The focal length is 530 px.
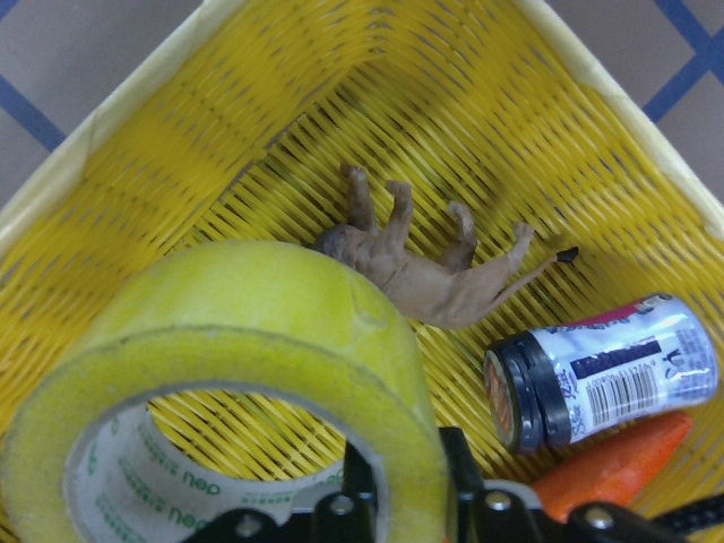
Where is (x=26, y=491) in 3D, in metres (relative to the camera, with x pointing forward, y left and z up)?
(0.125, 0.081, -0.052)

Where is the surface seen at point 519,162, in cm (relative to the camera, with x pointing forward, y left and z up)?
(22.7, -6.7, 4.8)

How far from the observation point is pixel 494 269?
21.2cm

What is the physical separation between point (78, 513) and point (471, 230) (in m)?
0.169

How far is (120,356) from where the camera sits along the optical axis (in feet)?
0.363

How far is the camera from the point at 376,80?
0.225 metres

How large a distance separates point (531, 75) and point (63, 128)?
0.193m

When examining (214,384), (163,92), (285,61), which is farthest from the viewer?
(285,61)

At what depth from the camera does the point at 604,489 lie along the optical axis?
0.225 meters

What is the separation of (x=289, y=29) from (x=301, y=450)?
17.9cm

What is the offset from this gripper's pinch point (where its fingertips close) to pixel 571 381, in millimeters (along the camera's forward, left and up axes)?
(40, -67, 16)

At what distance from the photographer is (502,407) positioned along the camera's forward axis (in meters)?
0.215

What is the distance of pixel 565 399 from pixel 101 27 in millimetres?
243

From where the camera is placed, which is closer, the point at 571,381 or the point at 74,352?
the point at 74,352

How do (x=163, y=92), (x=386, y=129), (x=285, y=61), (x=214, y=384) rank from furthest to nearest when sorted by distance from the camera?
1. (x=386, y=129)
2. (x=285, y=61)
3. (x=163, y=92)
4. (x=214, y=384)

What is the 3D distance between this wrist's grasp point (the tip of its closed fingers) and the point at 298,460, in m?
0.101

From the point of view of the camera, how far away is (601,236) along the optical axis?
0.227 meters

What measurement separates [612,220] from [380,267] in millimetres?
98

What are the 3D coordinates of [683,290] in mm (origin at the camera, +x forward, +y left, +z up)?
(215, -132, -7)

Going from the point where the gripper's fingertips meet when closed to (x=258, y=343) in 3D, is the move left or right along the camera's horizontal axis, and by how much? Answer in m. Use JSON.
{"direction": "left", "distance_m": 0.034}

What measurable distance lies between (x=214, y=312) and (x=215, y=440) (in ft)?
0.491

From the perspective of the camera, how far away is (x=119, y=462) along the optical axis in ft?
0.509

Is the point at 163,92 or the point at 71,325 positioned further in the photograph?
the point at 71,325

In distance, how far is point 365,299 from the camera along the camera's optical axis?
13.9 cm

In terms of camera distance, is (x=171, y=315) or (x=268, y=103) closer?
(x=171, y=315)

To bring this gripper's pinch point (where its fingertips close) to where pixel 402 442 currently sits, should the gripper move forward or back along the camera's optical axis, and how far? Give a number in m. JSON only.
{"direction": "back", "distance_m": 0.038}

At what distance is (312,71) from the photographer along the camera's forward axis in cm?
21.0
